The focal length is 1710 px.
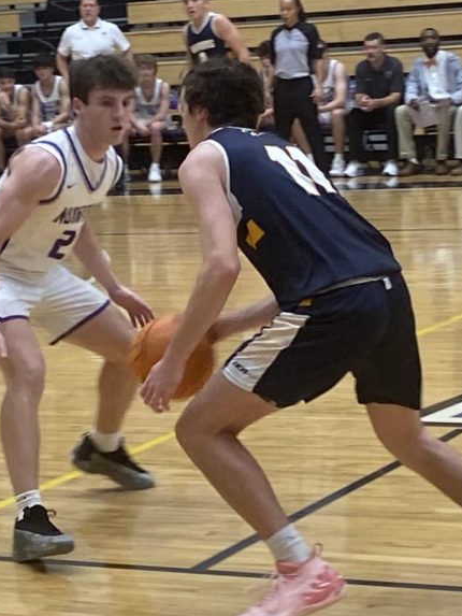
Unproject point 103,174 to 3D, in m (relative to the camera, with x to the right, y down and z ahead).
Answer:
(-0.36, -0.38, 4.81)

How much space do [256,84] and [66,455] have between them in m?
2.24

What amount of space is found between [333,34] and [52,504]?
13.1 m

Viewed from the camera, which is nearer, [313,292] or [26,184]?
[313,292]

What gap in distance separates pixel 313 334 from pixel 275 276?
0.57 ft

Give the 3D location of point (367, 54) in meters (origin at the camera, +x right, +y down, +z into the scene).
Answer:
(1.24, -2.30, 15.49)

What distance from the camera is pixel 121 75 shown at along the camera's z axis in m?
4.63

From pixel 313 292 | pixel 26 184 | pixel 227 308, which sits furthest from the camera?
pixel 227 308

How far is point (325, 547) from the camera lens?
14.9 ft

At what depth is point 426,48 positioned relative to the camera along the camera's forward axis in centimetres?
1513

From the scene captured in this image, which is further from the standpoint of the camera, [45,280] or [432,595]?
[45,280]

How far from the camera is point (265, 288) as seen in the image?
8.95 metres

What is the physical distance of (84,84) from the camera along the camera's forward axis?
4656 millimetres

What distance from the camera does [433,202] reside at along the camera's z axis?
1287 cm

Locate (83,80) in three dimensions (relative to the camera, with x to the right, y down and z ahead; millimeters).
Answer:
(-404, -622, 4655)

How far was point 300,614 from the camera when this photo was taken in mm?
3921

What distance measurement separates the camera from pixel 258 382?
3.88m

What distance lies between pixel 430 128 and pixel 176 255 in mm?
5500

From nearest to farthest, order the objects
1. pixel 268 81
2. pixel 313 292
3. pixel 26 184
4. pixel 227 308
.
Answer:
pixel 313 292, pixel 26 184, pixel 227 308, pixel 268 81

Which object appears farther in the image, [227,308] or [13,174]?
[227,308]

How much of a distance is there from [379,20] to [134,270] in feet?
27.2

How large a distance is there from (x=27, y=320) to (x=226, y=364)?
100 centimetres

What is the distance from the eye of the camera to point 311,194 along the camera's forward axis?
3.92 metres
